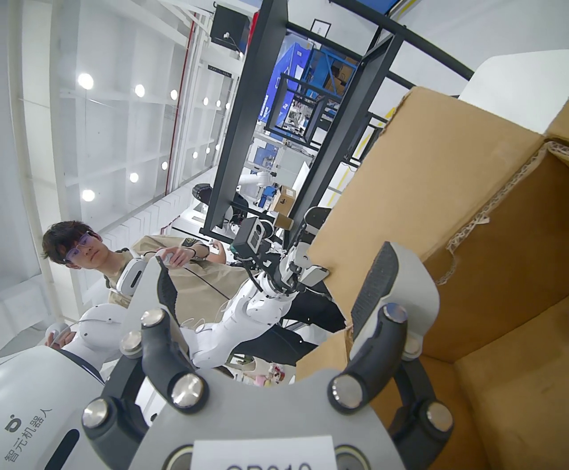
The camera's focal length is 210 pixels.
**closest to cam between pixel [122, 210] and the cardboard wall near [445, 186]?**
the cardboard wall near [445, 186]

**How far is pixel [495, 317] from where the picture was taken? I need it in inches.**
Estimated at 7.7 inches.

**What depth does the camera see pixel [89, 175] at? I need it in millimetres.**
About 3626 millimetres from the camera.

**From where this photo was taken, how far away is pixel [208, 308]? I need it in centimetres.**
Roughly 86.5 centimetres.

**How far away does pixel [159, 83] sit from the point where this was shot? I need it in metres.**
Its depth is about 4.352 metres.

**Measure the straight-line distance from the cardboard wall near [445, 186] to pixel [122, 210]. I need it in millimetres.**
~5791 millimetres

